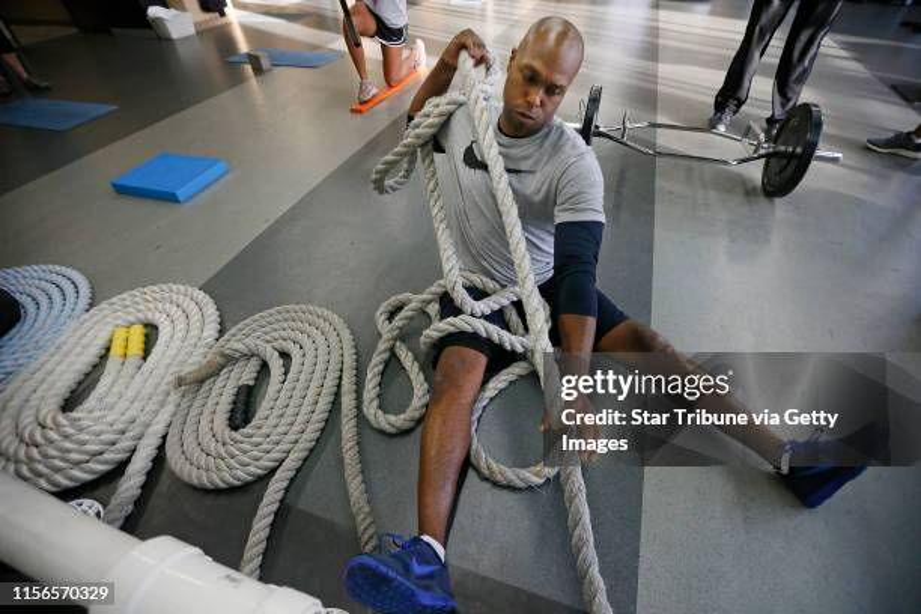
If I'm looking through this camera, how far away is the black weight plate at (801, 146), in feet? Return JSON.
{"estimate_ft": 6.5}

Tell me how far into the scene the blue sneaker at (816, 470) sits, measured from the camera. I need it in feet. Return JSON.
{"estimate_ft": 3.9}

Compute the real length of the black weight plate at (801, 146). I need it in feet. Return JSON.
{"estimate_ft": 1.3}

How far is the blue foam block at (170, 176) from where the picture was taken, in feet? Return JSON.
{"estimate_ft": 7.6}

